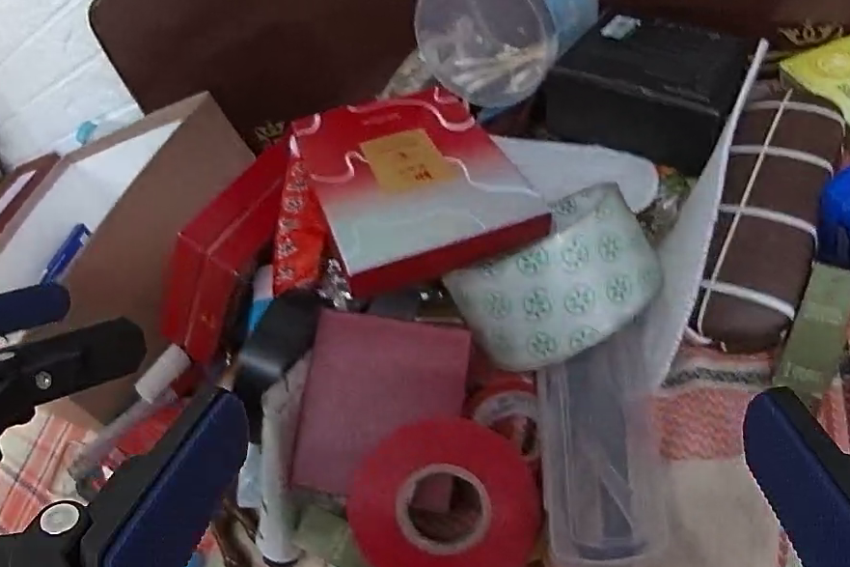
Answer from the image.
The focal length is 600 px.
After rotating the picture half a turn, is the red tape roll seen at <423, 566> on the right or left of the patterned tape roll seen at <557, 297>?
Right

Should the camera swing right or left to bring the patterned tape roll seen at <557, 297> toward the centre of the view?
Right

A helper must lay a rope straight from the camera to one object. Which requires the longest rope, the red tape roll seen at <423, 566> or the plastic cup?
The plastic cup

